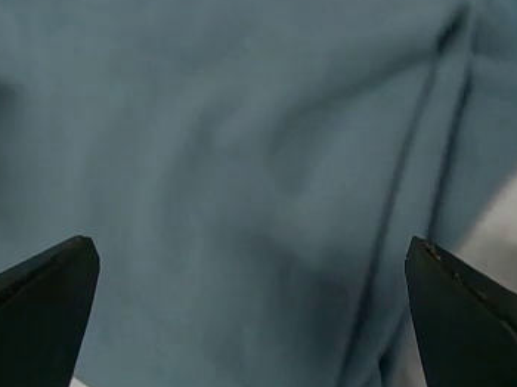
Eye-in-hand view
Tell me if the tool tip is pointed at the blue cloth at column 250, row 86 with no more than 2 centimetres of miss. Answer yes or no. No.
How far away along the pointing direction is the blue cloth at column 250, row 86 from the gripper fingertips? [centimetres] No need to be exact. Spell it out. Ten centimetres.
